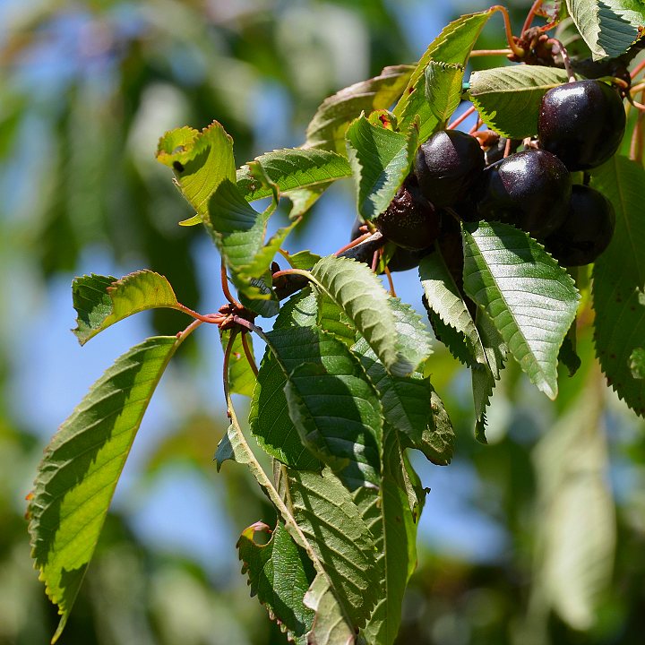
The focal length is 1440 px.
Q1. would the cherry at column 527, row 192 be more than 1 cm across
A1. Yes.

Q2. Compute the depth of the cluster of cherries in camera coordinates. (Unit: centimetres) Number only.
A2. 36.1

Q3. Say how far the cherry at column 527, row 192 is from the green leaf at column 90, row 468. (Unit: centimetres) Number only.
A3. 13.3

